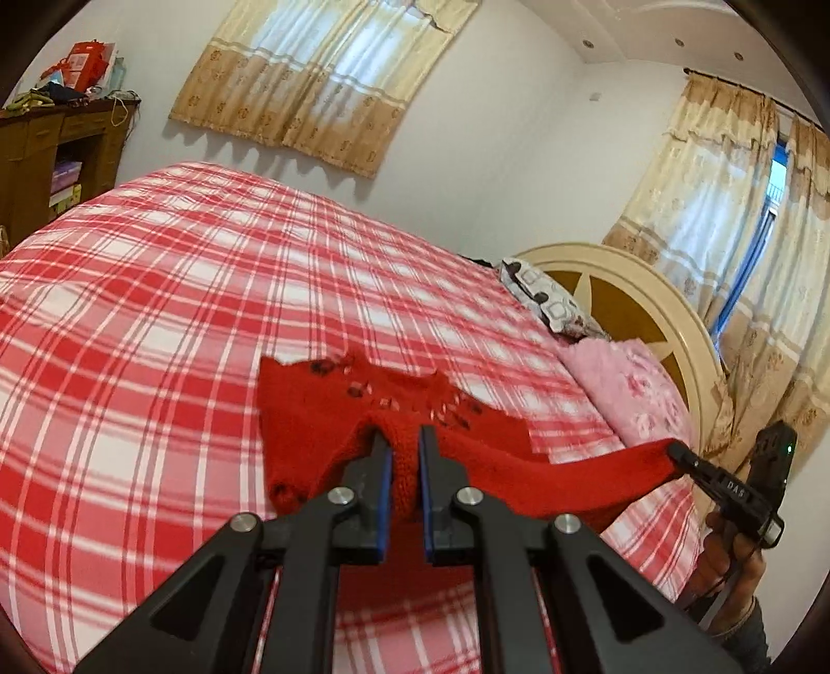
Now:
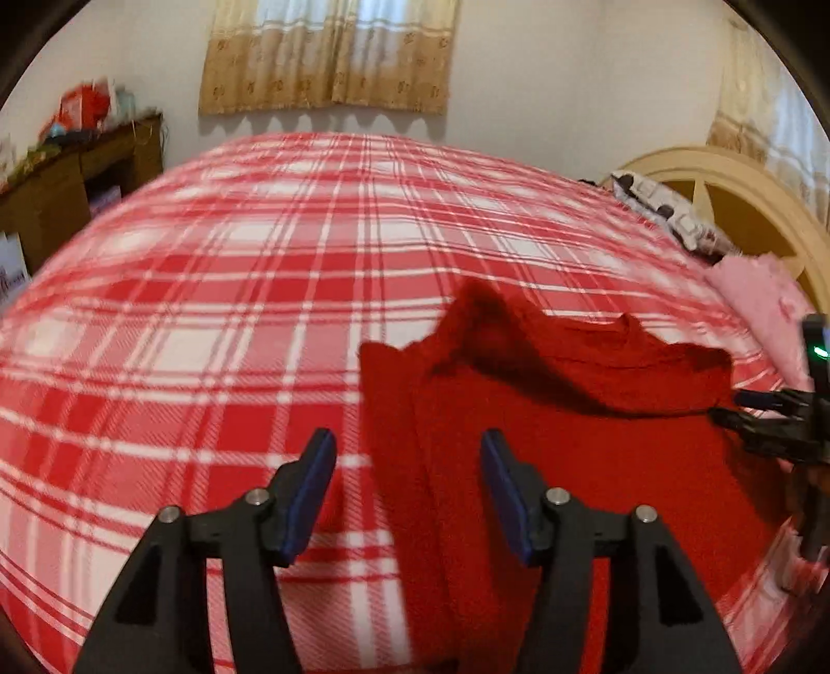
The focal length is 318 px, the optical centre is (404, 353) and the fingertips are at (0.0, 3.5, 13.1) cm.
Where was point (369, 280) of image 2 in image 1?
[270, 324]
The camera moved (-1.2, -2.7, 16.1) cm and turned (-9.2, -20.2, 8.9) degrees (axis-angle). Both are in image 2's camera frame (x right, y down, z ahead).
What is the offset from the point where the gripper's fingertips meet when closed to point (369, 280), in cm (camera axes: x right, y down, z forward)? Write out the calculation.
Same point in image 1: (270, 324)
Lens distortion: too large to triangulate
Depth ≈ 23.4 cm
Right of the camera ≈ -2.7 cm
Down from the camera ≈ -5.5 cm
From the fingertips = (right, down, depth) − fingertips = (-2.7, -5.5, 23.4) − (0.0, 3.5, 13.1) = (-2.7, -9.0, 10.3) cm
Between the fingers? no
